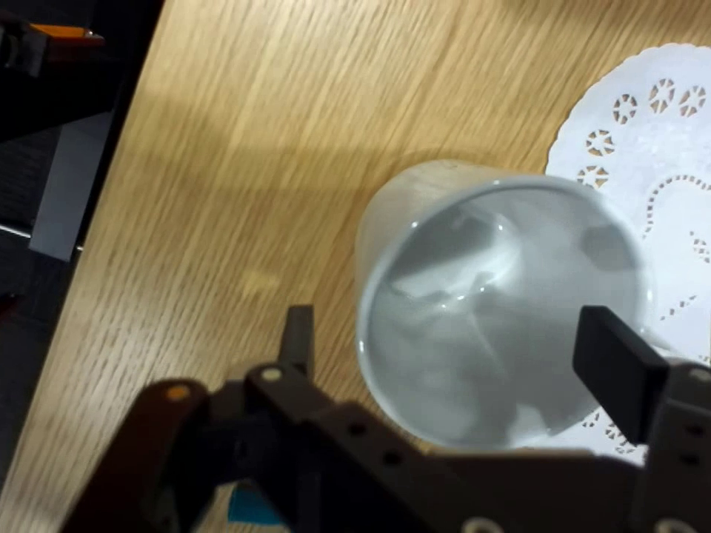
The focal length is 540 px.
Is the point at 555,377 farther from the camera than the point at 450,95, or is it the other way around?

The point at 450,95

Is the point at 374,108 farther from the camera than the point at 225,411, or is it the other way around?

The point at 374,108

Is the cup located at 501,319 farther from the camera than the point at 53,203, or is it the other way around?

The point at 53,203

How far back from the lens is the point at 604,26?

~0.224 m

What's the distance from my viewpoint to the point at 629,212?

~0.255 m

